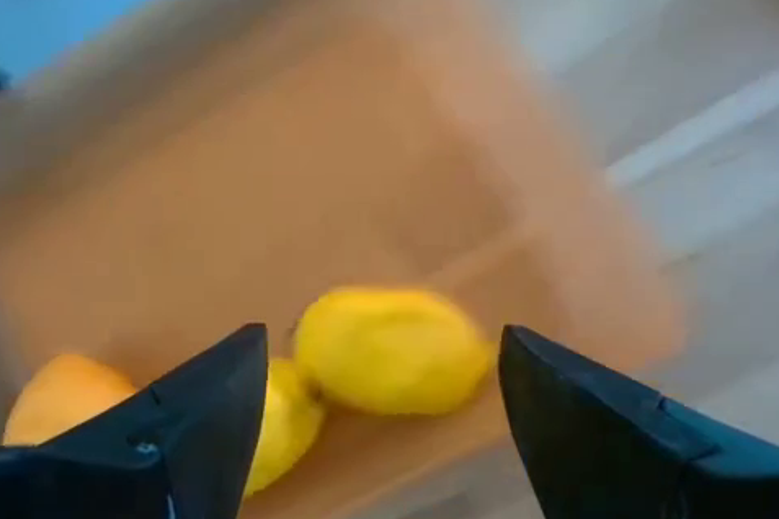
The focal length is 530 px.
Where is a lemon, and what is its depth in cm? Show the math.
Position in the image: (392, 351)
Opposite edges: (394, 289), (394, 413)
Apparent size = 413 - 289 = 124 px
Actual size: about 4.3 cm
Depth = focal length * actual size / apparent size = 530 * 4.3 / 124 = 18.4 cm
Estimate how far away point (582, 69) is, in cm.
22.9
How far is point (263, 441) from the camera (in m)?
0.18
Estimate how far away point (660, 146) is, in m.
0.22
